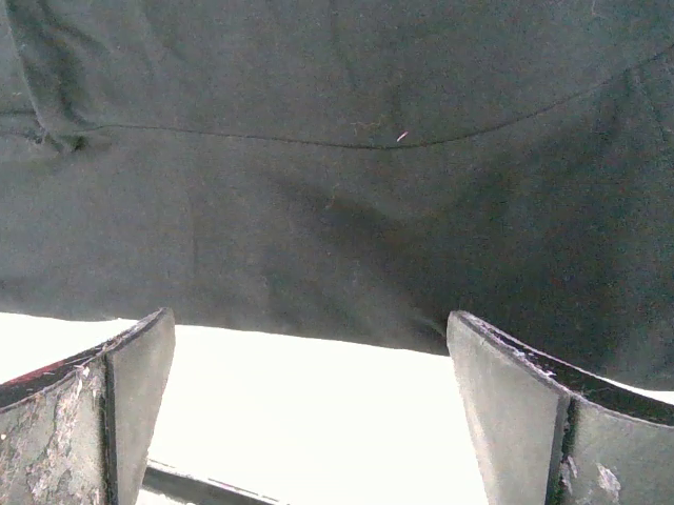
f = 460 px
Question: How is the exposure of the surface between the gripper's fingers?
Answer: It is overexposed, so it looks almost pure white with little detail.

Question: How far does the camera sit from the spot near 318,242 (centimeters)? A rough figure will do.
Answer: 18

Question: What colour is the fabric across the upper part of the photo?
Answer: Black or very dark grey

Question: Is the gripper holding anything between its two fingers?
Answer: No, there is nothing gripped between the fingers.

